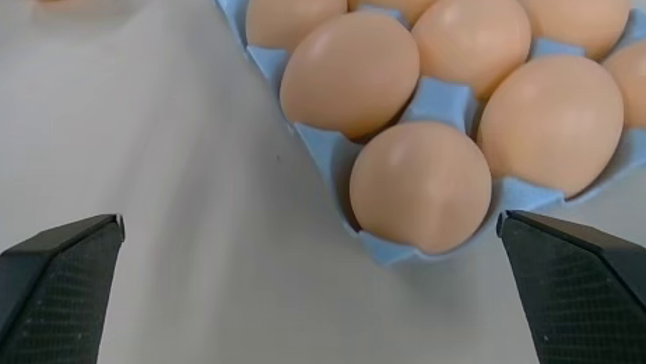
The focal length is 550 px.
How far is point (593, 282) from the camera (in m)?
0.074
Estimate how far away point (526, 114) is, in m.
0.169
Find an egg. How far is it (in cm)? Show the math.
Position in the image: (351, 74)
Opposite edges: (291, 54), (414, 89)
Size in pixels = sqrt((414 - 291)**2 + (89 - 54)**2) = 128 px
Actual size ~ 4.5 cm
Depth = focal length * actual size / size in pixels = 550 * 4.5 / 128 = 19.3 cm
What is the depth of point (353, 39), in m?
0.187
